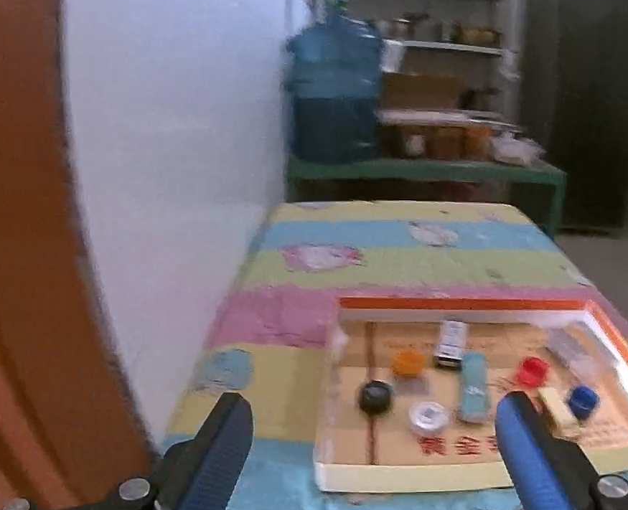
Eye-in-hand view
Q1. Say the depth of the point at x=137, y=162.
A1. 30.8 cm

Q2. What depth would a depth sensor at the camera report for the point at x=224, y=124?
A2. 54.8 cm

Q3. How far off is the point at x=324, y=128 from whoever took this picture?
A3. 118.7 cm

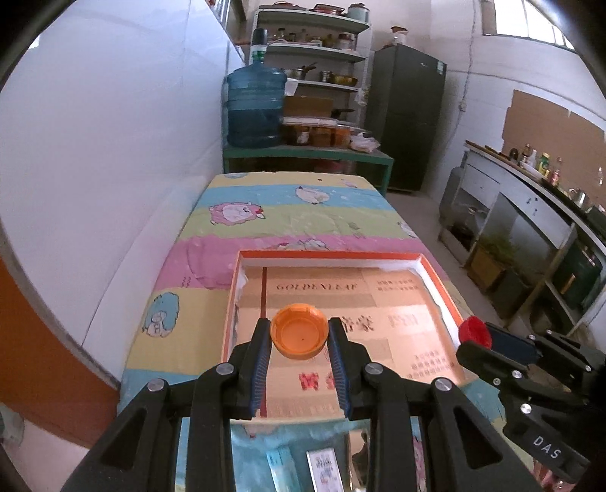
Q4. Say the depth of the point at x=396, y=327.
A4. 27.6 cm

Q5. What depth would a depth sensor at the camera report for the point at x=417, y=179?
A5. 204.9 cm

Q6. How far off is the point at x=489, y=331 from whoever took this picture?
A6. 12.6 cm

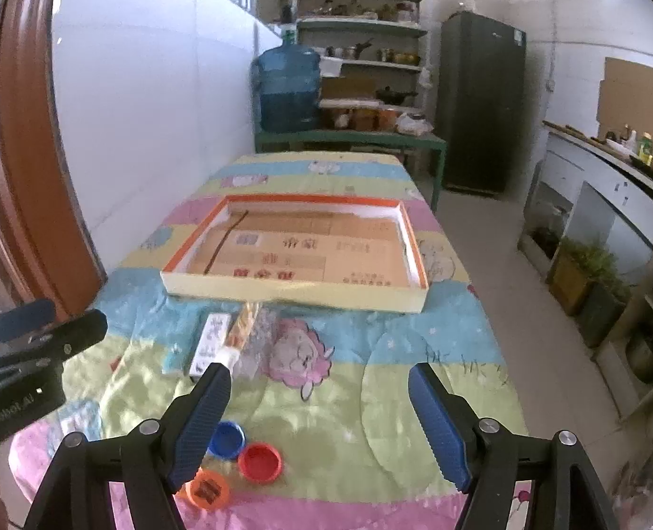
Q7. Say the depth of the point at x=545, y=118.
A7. 149.2 cm

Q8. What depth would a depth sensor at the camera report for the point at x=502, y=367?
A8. 23.6 cm

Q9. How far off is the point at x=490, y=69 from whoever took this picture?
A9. 150.5 cm

